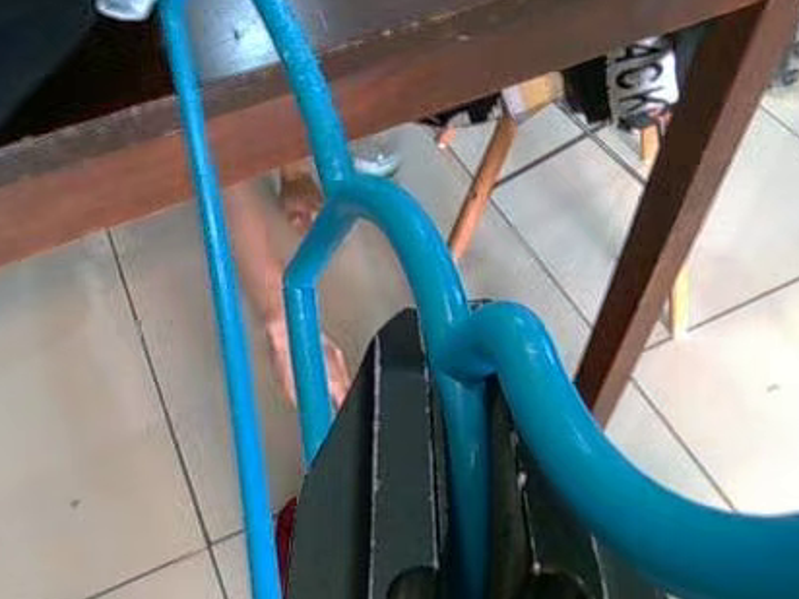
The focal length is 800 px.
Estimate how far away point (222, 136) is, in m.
0.35
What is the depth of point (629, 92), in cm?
70.0
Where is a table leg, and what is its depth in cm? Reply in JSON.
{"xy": [745, 43], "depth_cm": 52.0}
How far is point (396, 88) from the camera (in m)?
0.39
